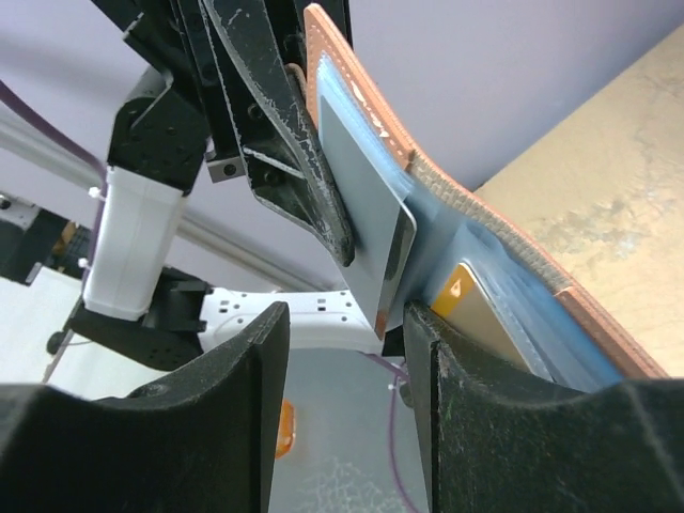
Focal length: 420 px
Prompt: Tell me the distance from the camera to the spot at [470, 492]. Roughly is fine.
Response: 0.07 m.

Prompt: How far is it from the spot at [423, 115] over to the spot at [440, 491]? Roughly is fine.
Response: 0.60 m.

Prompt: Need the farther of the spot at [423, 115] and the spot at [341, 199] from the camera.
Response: The spot at [423, 115].

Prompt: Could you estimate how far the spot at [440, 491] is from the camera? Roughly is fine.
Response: 0.09 m.

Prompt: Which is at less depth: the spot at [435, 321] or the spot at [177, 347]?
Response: The spot at [435, 321].

